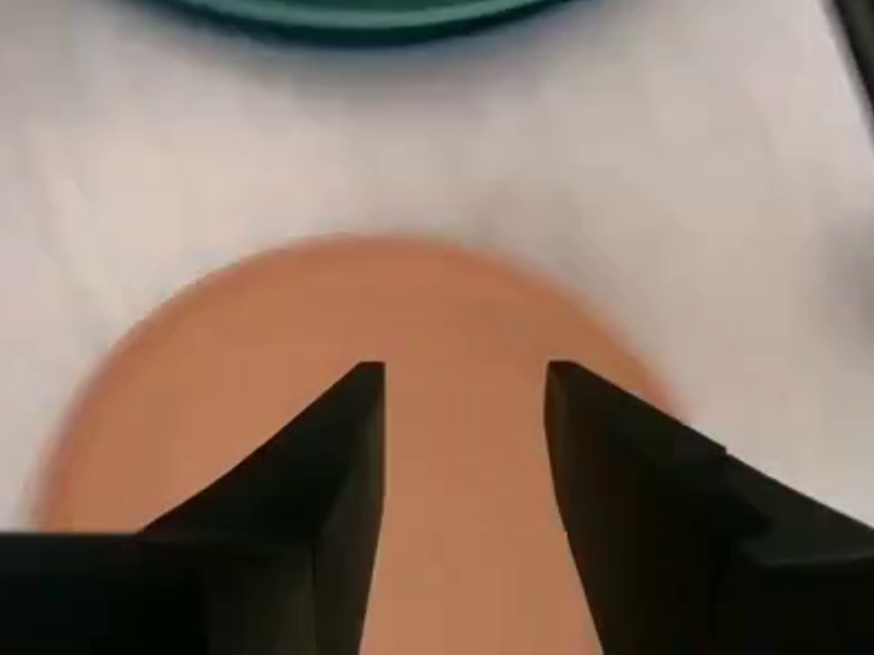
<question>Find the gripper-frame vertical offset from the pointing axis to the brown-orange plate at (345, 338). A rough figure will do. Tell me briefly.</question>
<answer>You'd move 0.04 m down.</answer>
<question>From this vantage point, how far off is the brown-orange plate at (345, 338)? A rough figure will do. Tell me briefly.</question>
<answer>That's 0.21 m.</answer>
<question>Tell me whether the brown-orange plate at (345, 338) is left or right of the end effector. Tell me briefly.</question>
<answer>Left for the brown-orange plate at (345, 338).</answer>
